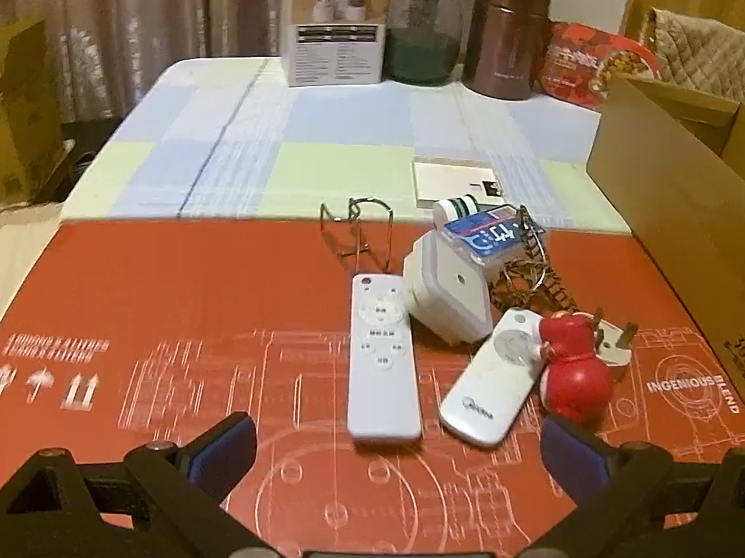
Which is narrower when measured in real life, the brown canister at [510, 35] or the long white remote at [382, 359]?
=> the long white remote
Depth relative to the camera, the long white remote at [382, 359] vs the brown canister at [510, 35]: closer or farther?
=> closer
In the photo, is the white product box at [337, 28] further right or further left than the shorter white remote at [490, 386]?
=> left
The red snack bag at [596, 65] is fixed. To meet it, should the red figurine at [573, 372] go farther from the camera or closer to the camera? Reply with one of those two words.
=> farther
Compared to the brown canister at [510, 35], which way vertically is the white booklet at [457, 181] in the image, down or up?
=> down
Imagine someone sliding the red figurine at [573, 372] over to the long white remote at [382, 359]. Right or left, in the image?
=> left
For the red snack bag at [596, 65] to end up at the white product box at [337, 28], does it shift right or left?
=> left
